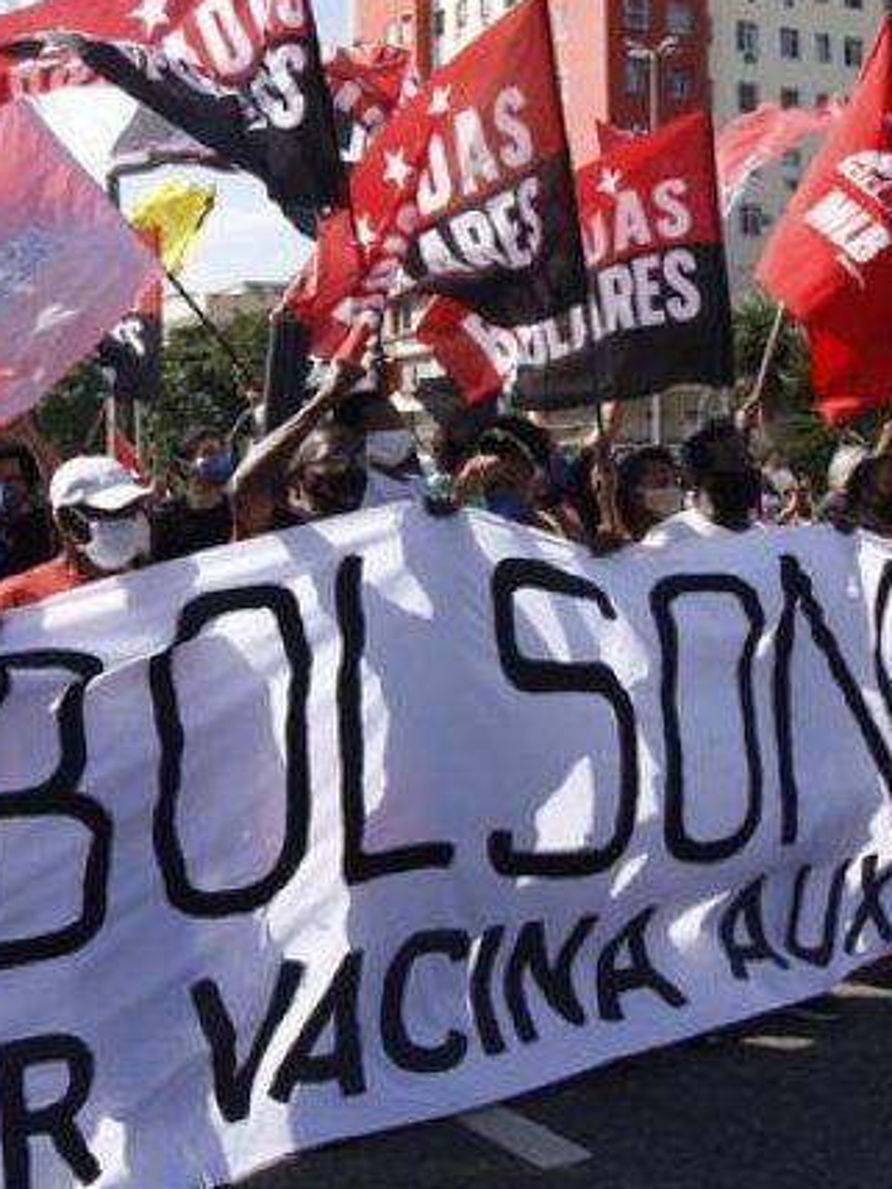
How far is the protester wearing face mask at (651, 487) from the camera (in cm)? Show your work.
Endpoints: (637, 446), (637, 542)
Real size ≈ 30.6 cm
Size in the image = 542 - 446 = 96 px
Focal length ≈ 2100 px
Distance = focal length * real size / size in the image = 2100 * 30.6 / 96 = 669.4 cm
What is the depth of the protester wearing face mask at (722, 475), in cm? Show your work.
Endpoints: (714, 418), (735, 531)
Real size ≈ 34.5 cm
Size in the image = sqrt((735 - 714)^2 + (531 - 418)^2) = 115 px
Distance = focal length * real size / size in the image = 2100 * 34.5 / 115 = 630.0 cm
